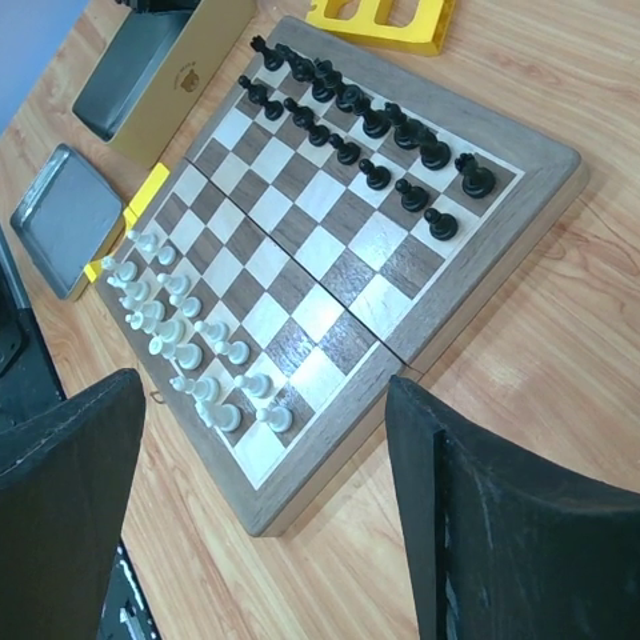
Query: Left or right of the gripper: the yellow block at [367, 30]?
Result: right
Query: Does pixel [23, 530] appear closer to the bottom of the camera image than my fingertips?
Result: yes
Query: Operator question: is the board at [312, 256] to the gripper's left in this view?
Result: no
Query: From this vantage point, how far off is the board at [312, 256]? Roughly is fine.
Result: roughly 38 centimeters
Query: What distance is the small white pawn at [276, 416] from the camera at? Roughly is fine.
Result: roughly 36 centimeters
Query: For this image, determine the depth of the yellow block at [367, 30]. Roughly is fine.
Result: roughly 42 centimeters
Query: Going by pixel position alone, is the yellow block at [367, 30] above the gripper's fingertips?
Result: yes
